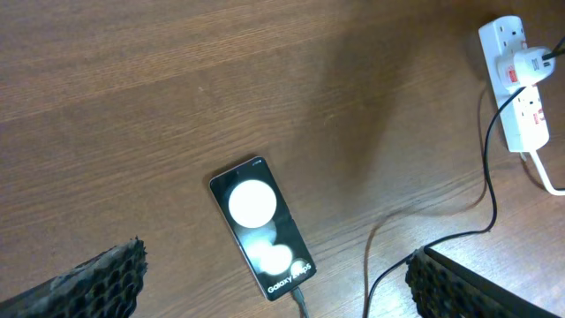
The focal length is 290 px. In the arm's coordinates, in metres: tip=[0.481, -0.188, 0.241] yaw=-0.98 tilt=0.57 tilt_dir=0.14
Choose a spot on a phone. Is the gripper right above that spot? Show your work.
Phone: at (244, 188)
Going straight down, the gripper lands at: (224, 199)
Gap right in the picture ≈ 0.022 m
Gap up in the picture ≈ 0.013 m
Picture right, in the arm's axes = (cos(yaw), sin(yaw)) = (cos(-0.98), sin(-0.98)) = (0.557, -0.830)
Picture up, in the arm's axes = (-sin(yaw), cos(yaw)) = (0.830, 0.557)
Move = gap right × picture right + gap up × picture up = 0.022 × (0.557, -0.830) + 0.013 × (0.830, 0.557) = (0.023, -0.011) m
New position = tip + move = (0.481, -0.188) + (0.023, -0.011) = (0.504, -0.199) m
Distance to move = √(0.023² + (-0.011)²) = 0.025 m
Lined up (within 0.02 m)? 0.025 ≥ 0.02, so no
